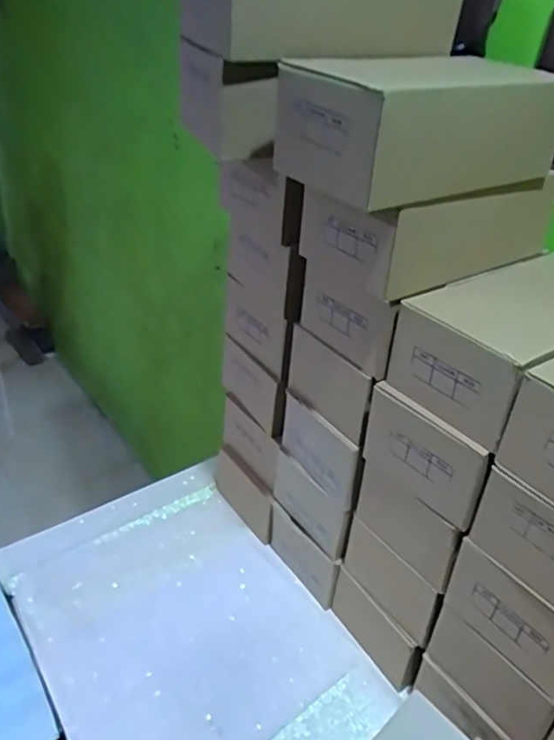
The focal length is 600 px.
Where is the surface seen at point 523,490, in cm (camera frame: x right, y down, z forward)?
(21.9, 10.6, 53.0)

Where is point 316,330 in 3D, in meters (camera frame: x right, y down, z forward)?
(0.047, -0.047, 0.709)

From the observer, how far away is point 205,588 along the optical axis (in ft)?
2.896

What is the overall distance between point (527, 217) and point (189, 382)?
146.6 cm

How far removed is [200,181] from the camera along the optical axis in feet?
4.335

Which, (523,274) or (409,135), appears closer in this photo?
(409,135)

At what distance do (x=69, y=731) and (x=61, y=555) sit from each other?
9.98 inches

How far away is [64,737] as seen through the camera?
69.9cm

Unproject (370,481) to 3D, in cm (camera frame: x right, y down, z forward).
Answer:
(10.9, 12.9, 69.8)

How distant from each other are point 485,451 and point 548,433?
2.65 inches

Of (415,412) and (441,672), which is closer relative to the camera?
(415,412)

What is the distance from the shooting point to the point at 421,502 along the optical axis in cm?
63.1

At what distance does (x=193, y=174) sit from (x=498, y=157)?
0.873m

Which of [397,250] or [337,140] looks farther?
[397,250]

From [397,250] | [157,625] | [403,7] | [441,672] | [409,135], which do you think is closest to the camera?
[409,135]

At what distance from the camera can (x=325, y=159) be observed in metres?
0.528

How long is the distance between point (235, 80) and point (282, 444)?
0.478 meters

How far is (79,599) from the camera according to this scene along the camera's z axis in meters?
0.839

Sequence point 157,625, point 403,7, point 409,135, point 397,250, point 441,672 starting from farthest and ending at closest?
point 157,625 > point 441,672 > point 403,7 > point 397,250 > point 409,135

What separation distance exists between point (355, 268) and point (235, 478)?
522 millimetres

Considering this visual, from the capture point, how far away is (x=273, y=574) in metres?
0.917

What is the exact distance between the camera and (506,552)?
0.562 metres

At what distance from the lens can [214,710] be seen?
0.727 m
